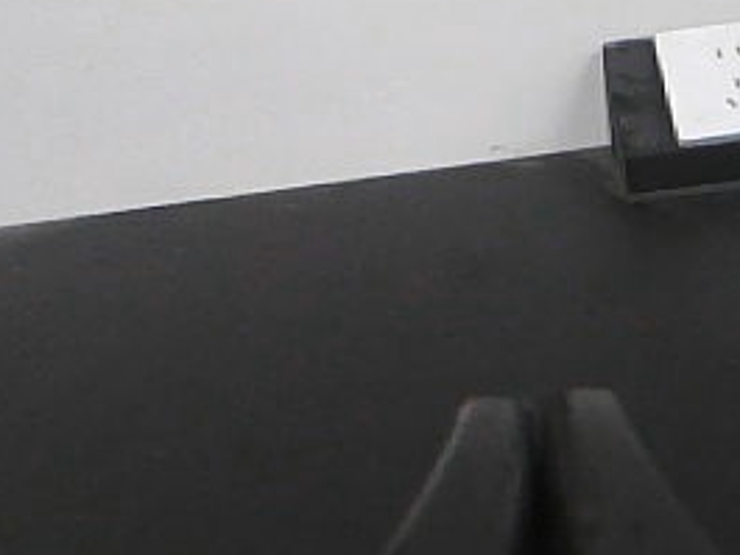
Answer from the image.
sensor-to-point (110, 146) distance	35 inches
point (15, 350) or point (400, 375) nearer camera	point (400, 375)
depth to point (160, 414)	25 inches
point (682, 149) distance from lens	30 inches
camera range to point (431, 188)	33 inches
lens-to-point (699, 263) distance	27 inches
